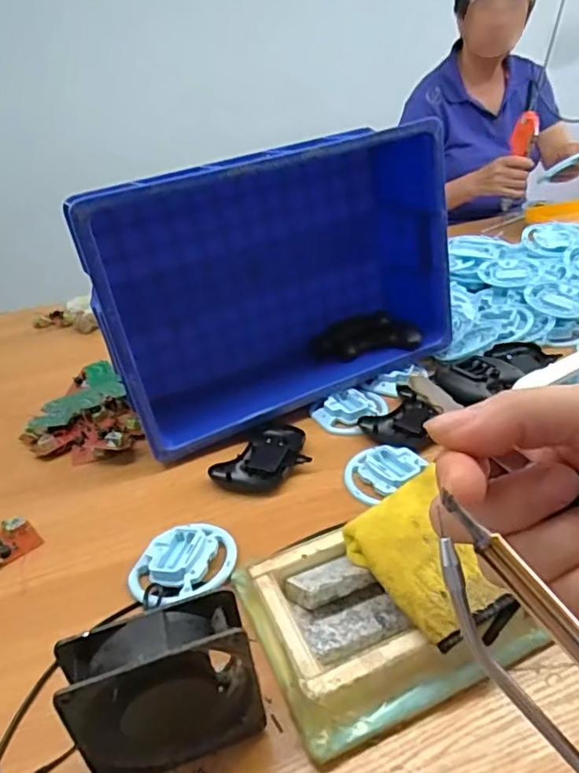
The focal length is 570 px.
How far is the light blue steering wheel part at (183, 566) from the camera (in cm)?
55.0
